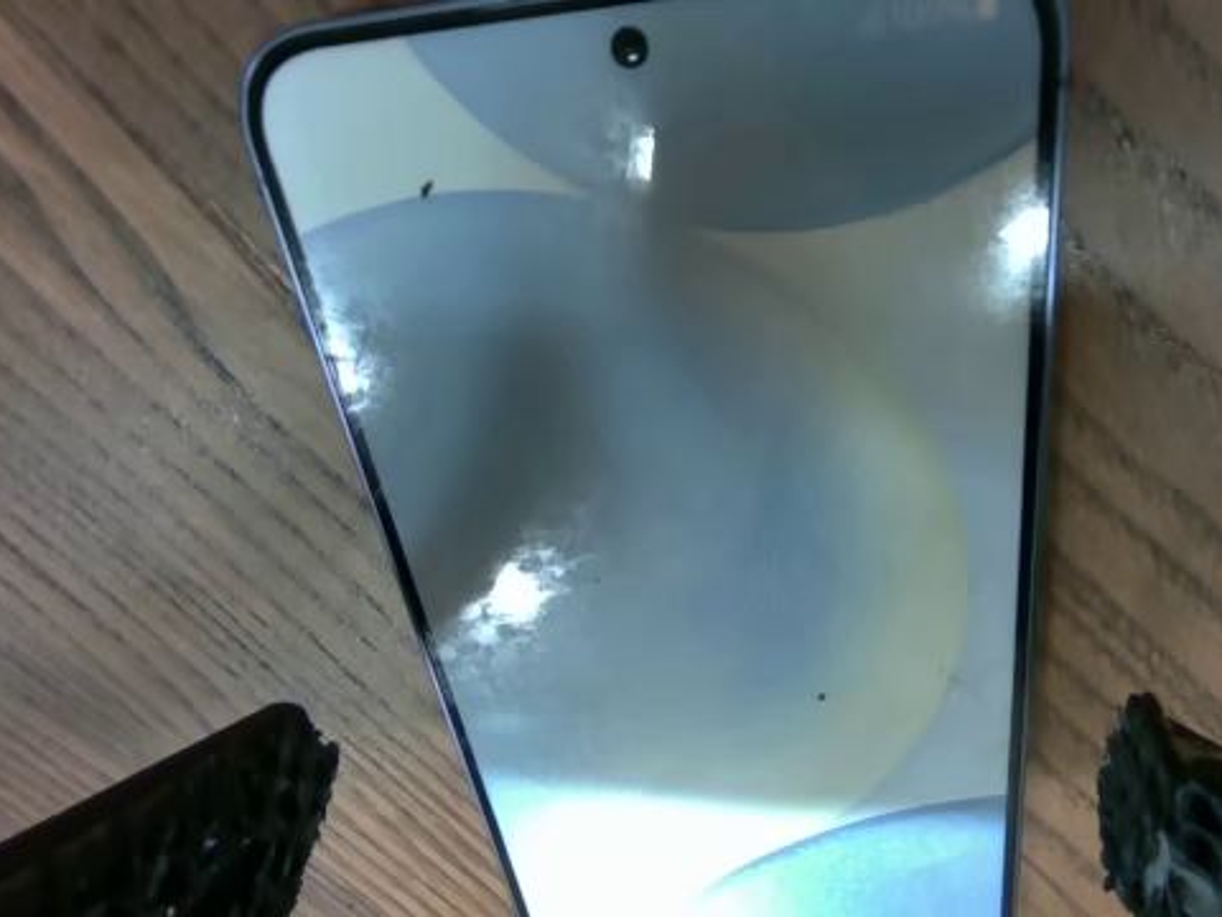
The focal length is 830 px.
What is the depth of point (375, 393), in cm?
8.9
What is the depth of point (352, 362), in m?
0.09
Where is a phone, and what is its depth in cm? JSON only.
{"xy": [668, 217], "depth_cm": 7.7}
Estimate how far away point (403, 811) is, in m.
0.13
